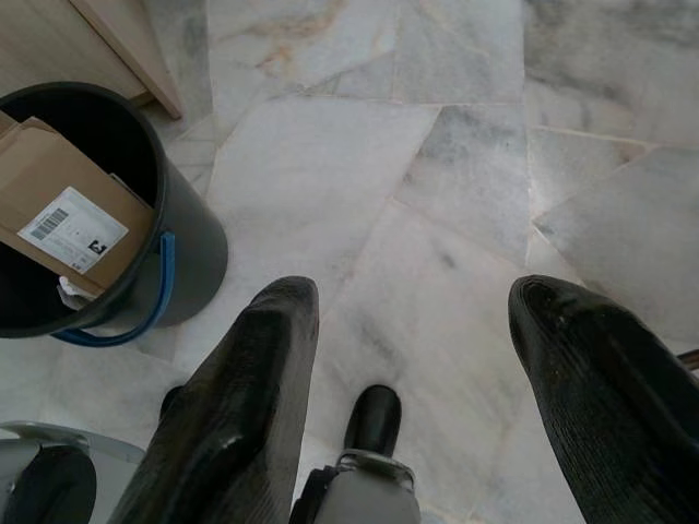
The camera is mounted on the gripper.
Input: how about pixel 631,194, is it farther than 100 centimetres from the camera
(yes/no)
Output: No
Input: Judging from the image, how far is pixel 338,170 from pixel 372,142?
Output: 7.4 centimetres
Input: In this picture, how far from the camera is pixel 338,170?
Output: 72.0 centimetres
Input: How much distance separates the camera from pixel 518,485?
Output: 61.5 centimetres
Input: Say the depth of pixel 437,239.
Output: 68.7 centimetres
